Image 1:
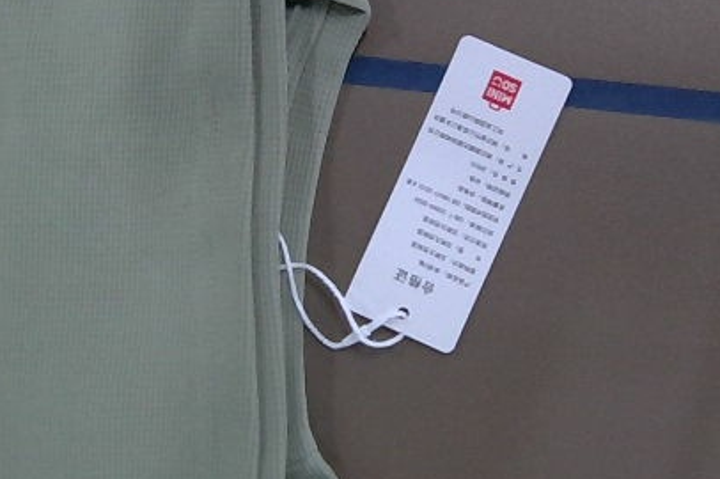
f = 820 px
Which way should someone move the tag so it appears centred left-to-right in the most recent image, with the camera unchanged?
left
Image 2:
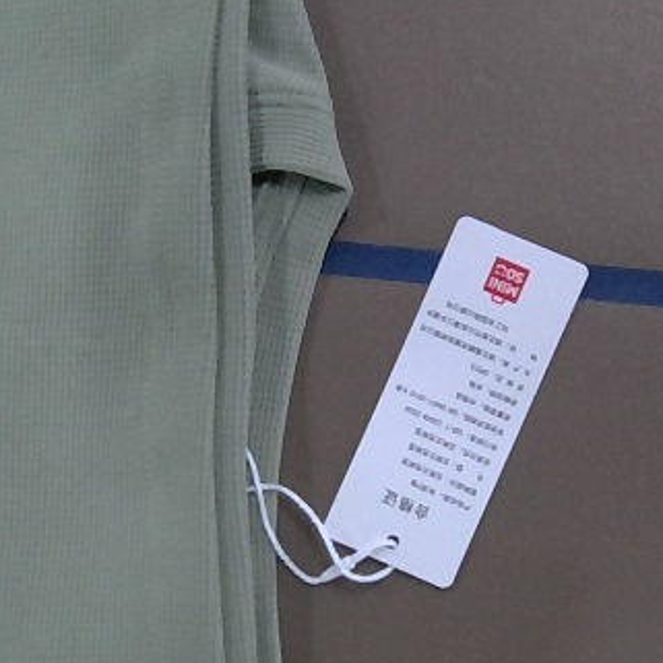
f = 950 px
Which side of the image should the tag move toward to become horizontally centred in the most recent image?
left
